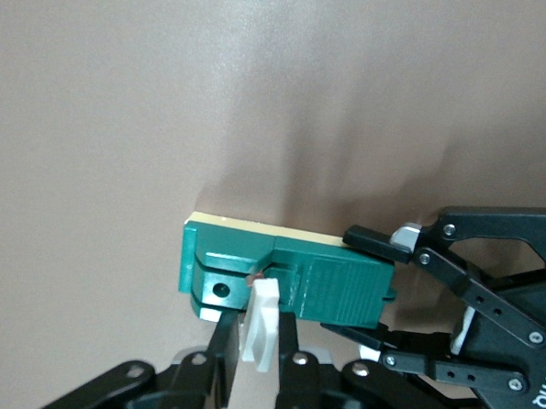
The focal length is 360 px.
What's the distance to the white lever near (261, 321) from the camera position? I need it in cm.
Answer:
15.0 centimeters
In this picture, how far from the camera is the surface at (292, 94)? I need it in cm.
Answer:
19.7 centimeters
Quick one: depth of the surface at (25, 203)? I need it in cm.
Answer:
22.5 centimeters
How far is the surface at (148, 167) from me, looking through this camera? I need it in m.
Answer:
0.214 meters
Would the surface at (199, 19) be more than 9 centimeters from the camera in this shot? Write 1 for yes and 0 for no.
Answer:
1
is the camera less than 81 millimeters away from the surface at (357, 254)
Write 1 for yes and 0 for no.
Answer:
0
